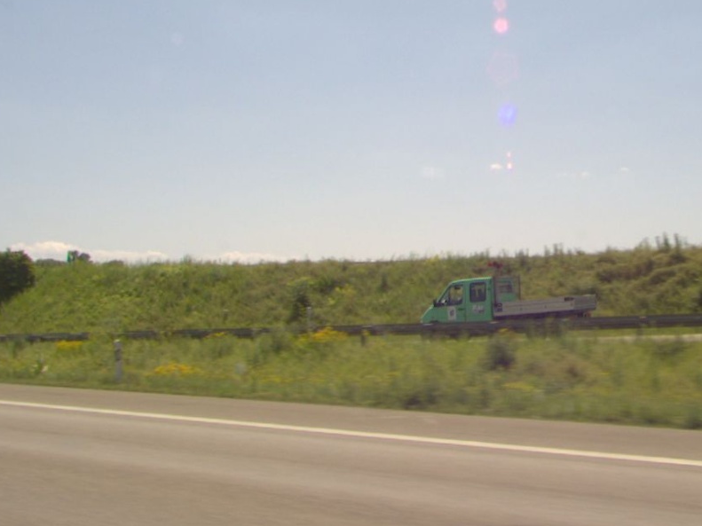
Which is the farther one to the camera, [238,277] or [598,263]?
[238,277]

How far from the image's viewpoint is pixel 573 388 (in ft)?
55.1

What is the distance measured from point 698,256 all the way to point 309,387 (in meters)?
21.7

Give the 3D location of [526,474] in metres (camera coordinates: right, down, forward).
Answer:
(1.73, 2.01, 8.37)

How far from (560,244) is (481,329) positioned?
16.9m

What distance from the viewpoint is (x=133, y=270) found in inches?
2152

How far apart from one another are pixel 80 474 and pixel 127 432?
3395 millimetres

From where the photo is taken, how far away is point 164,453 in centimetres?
1035

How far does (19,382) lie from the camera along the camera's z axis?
2295 cm

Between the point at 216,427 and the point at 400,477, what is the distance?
16.5ft

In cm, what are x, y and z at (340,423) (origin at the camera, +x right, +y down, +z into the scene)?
(-13, 228, 1301)

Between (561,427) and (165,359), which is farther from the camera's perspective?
(165,359)

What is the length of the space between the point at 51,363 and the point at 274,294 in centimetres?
1806

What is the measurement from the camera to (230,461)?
970 centimetres

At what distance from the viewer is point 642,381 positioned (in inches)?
666

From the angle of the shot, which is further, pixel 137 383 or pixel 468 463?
pixel 137 383

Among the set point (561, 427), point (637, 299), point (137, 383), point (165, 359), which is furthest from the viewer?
point (637, 299)

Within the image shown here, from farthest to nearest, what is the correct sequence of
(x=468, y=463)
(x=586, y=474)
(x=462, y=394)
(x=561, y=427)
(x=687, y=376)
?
(x=687, y=376) → (x=462, y=394) → (x=561, y=427) → (x=468, y=463) → (x=586, y=474)

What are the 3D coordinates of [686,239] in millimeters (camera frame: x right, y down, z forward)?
(14082, -975, 34986)

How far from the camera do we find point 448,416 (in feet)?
45.3

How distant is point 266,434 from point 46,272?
5135 centimetres

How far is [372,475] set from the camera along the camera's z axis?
8.47 m

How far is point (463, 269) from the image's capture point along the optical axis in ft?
133
